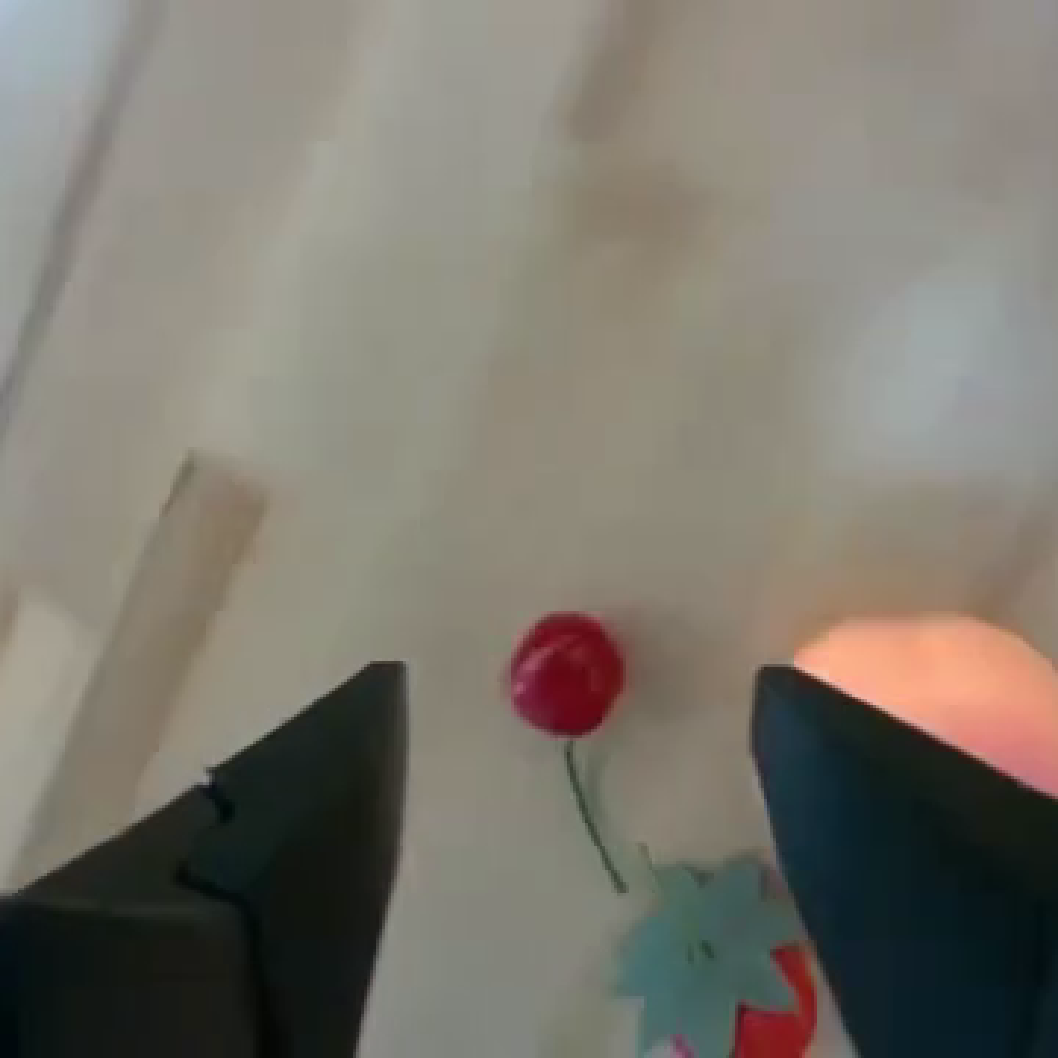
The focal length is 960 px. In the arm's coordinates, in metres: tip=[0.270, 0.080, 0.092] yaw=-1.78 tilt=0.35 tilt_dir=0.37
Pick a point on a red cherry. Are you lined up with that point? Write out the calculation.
Red cherry: pixel (565, 674)
Going straight down, the gripper lands at: (633, 602)
Error right in the image ≈ -0.012 m
Error up in the image ≈ -0.012 m
Image right, in the arm's axes = (cos(yaw), sin(yaw)) = (cos(-1.78), sin(-1.78)) = (-0.208, -0.978)
Image up, in the arm's axes = (-sin(yaw), cos(yaw)) = (0.978, -0.208)
Move = error right × image right + error up × image up = -0.012 × (-0.208, -0.978) + (-0.012) × (0.978, -0.208) = (-0.009, 0.014) m
New position = tip + move = (0.270, 0.080) + (-0.009, 0.014) = (0.261, 0.094) m
Distance to move = √((-0.009)² + 0.014²) = 0.017 m
Lined up (within 0.02 m)? 0.017 < 0.02, so yes
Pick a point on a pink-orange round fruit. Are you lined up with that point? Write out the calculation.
Pink-orange round fruit: pixel (953, 706)
Going straight down, the gripper lands at: (633, 602)
Error right in the image ≈ 0.055 m
Error up in the image ≈ -0.012 m
Image right, in the arm's axes = (cos(yaw), sin(yaw)) = (cos(-1.78), sin(-1.78)) = (-0.208, -0.978)
Image up, in the arm's axes = (-sin(yaw), cos(yaw)) = (0.978, -0.208)
Move = error right × image right + error up × image up = 0.055 × (-0.208, -0.978) + (-0.012) × (0.978, -0.208) = (-0.023, -0.051) m
New position = tip + move = (0.270, 0.080) + (-0.023, -0.051) = (0.247, 0.029) m
Distance to move = √((-0.023)² + (-0.051)²) = 0.056 m
Lined up (within 0.02 m)? 0.056 ≥ 0.02, so no
